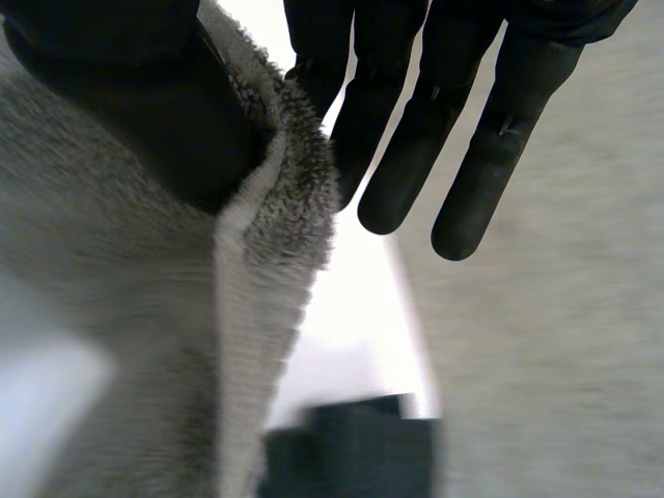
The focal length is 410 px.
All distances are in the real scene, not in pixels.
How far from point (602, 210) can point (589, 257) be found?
0.193ft

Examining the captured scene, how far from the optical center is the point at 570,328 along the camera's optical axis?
517mm

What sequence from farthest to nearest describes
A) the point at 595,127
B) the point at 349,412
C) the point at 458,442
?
the point at 458,442, the point at 595,127, the point at 349,412

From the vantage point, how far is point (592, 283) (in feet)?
1.623

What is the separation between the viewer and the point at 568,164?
0.484 m

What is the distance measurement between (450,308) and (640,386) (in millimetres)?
238

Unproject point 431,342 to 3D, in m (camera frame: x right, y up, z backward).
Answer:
(0.157, -0.149, -0.624)

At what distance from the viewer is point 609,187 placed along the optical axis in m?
0.468

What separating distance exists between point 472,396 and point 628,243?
297 mm

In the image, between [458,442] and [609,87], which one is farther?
[458,442]

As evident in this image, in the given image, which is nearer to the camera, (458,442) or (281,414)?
(281,414)

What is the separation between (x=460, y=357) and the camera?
60.4 centimetres

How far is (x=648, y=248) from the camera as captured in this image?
458 millimetres

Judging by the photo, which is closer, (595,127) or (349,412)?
(349,412)

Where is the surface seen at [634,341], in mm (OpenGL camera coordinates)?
(364, -115, -482)

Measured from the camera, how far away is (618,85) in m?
0.442

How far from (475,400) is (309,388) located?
32.6 cm

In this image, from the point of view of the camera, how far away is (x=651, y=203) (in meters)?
0.449

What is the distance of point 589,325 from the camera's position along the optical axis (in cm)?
50.4

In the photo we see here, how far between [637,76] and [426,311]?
0.382 m

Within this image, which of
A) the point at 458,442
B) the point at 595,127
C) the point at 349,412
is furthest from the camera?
the point at 458,442

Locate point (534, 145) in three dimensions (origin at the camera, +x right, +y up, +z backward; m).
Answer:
(0.254, 0.123, -0.499)

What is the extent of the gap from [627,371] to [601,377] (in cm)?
2.9
